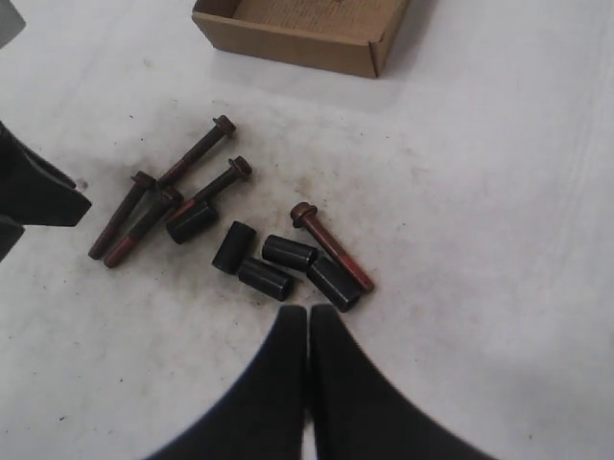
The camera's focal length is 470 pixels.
Relative to the camera, the sleeves @ (x=264, y=264) sits at a depth of 313 millimeters.
The box @ (x=288, y=43) and the lone bolt @ (x=331, y=243) differ in depth, and the closer of them is the lone bolt.
The real-world distance between the box @ (x=288, y=43) and the lone bolt @ (x=331, y=243) is approximately 158 millimeters.
